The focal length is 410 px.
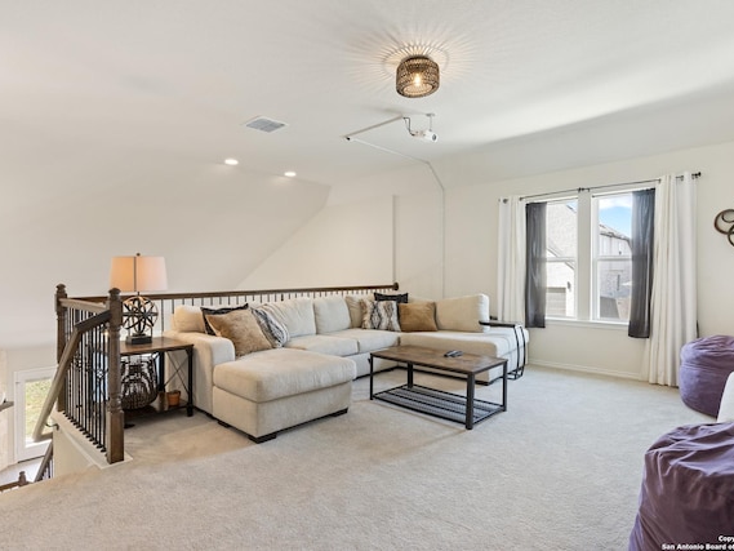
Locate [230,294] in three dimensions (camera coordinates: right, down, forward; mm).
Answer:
(-1454, 205, 4299)

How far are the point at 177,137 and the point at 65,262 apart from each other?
8.28 feet

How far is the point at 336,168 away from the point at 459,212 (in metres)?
1.92

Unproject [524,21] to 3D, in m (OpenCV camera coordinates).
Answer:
(0.93, -1.50, 2.42)

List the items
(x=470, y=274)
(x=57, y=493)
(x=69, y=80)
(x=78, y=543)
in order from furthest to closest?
(x=470, y=274) > (x=69, y=80) > (x=57, y=493) > (x=78, y=543)

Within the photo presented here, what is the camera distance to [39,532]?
5.94ft

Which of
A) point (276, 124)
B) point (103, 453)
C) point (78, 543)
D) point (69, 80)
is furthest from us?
point (276, 124)

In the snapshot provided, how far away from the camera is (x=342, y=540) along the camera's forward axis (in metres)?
1.78

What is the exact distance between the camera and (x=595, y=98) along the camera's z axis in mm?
3569

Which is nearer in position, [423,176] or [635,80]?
[635,80]

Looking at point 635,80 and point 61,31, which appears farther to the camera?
point 635,80

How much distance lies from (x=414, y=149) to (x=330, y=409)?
11.0 feet

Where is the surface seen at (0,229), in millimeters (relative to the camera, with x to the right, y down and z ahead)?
(-4107, -521, 4490)

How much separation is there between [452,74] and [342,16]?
109cm

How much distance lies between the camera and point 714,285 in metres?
4.09

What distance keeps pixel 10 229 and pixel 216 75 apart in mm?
3435

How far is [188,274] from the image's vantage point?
677 centimetres

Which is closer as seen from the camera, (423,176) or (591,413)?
(591,413)

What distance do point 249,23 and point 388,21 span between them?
827 millimetres

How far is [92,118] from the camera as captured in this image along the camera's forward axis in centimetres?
369

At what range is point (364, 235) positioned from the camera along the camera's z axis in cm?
704

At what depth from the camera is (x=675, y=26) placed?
2.50m

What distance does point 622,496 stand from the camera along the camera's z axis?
213 centimetres
